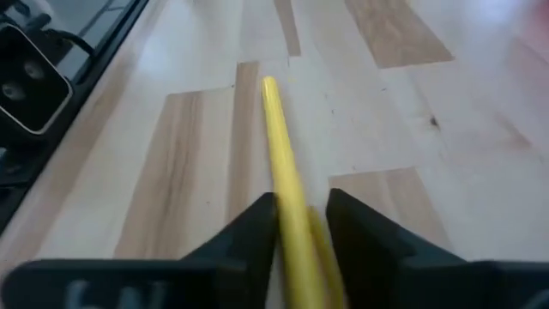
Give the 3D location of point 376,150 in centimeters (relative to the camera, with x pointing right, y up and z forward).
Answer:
(4.1, 0.2, 11.1)

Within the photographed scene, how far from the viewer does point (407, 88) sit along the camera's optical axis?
130mm

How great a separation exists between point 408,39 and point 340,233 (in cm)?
12.4

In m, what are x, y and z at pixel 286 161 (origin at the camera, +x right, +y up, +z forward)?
(0.004, -0.002, 0.102)

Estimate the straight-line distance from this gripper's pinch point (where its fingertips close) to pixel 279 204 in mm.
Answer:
20

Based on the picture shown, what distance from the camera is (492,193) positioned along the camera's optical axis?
0.10m

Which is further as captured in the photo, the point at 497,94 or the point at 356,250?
the point at 497,94

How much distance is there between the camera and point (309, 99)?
0.13 metres

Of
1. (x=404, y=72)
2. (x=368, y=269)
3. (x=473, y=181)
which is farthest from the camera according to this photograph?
(x=404, y=72)

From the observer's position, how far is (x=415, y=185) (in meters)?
0.10

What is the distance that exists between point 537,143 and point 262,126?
10.8 cm

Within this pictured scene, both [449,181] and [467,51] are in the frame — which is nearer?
[449,181]

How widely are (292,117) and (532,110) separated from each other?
99 mm

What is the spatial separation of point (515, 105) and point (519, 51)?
0.131 feet

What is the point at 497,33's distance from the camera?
14.6 centimetres

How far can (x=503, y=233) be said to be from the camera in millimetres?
87

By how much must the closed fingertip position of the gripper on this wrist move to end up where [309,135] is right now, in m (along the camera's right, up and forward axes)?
(0.003, 0.027, 0.005)

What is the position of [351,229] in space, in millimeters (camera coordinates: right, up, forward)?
(22, -21, 81)

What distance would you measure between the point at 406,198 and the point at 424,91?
6.2 centimetres

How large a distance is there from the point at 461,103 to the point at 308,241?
0.10 m

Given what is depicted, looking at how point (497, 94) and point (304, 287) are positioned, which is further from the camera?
point (497, 94)

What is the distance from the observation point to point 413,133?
0.11m

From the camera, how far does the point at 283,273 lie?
0.08m

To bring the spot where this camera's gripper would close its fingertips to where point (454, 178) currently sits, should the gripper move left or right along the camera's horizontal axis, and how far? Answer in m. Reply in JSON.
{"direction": "right", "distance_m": 0.054}

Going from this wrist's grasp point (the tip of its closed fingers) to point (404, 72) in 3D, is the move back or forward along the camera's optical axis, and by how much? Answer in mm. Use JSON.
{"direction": "forward", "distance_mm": 28}

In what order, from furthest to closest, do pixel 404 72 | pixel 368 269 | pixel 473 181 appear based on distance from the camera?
pixel 404 72, pixel 473 181, pixel 368 269

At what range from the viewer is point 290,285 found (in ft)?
0.25
